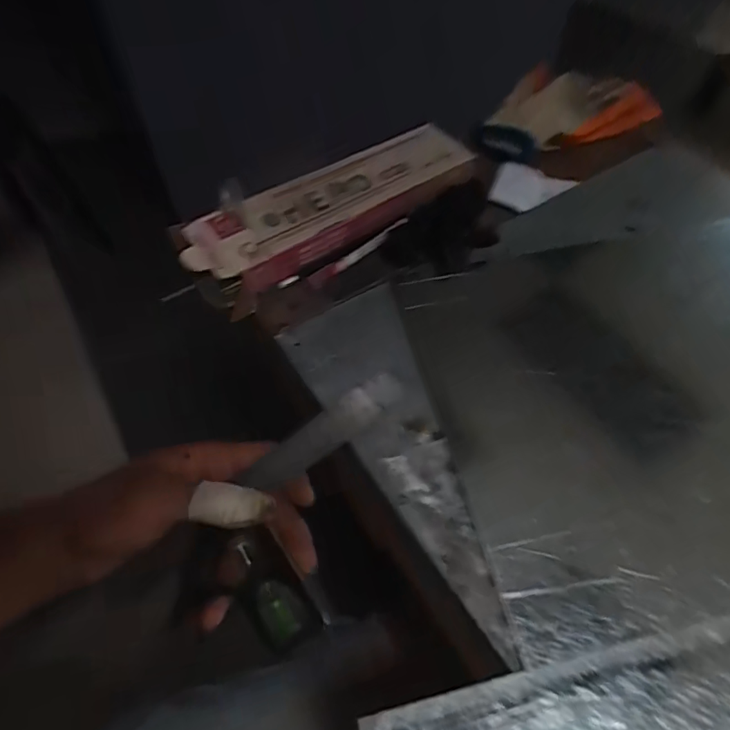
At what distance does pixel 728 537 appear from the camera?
0.339 meters

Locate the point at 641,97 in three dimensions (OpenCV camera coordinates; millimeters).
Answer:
(343, -333, 621)

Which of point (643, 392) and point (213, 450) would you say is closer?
point (213, 450)

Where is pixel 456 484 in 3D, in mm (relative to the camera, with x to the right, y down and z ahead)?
(68, 88, 368)

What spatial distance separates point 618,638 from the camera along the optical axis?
299 millimetres

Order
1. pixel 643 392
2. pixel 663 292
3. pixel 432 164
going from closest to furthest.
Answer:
pixel 643 392
pixel 663 292
pixel 432 164

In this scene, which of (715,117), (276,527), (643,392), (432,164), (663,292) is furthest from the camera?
(715,117)

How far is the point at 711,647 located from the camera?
0.959ft

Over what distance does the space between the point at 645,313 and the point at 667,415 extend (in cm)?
10.4

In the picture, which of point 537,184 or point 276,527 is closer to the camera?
point 276,527

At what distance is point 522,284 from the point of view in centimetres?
46.9

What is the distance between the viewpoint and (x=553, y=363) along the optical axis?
43.7 centimetres

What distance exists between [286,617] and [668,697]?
0.218 m

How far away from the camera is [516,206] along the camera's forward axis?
563mm

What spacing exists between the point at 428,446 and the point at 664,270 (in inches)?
12.08

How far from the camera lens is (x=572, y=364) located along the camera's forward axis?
1.422 feet

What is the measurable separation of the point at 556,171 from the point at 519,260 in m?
0.228

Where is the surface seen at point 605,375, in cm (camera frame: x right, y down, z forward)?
(20.5, 0.9, 42.5)

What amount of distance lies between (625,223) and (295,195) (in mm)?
354

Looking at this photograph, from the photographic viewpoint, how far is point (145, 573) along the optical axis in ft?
0.963

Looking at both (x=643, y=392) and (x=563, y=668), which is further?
(x=643, y=392)

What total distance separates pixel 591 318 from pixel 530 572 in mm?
235

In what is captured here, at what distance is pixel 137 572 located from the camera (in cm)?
29.2
